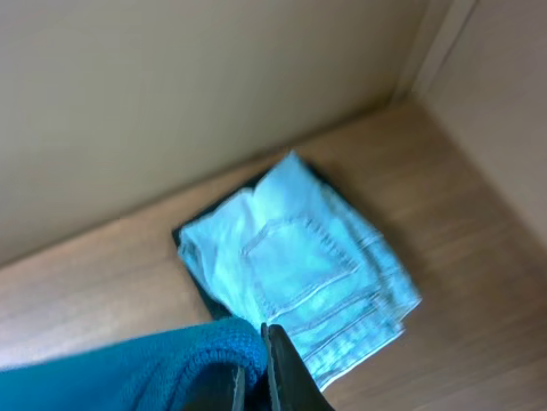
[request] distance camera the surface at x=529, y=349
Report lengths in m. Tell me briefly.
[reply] Close to 0.475m.
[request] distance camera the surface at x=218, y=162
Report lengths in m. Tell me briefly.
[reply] Close to 0.614m.
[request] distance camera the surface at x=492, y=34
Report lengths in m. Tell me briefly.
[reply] Close to 0.474m.
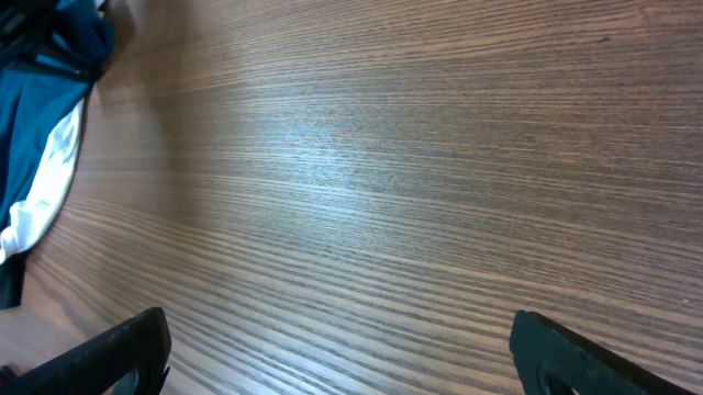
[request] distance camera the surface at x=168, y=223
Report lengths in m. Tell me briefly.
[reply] Close to 0.324m.
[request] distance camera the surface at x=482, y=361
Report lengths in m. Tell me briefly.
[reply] Close to 0.175m.
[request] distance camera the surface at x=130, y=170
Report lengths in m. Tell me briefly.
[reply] Close to 0.372m.
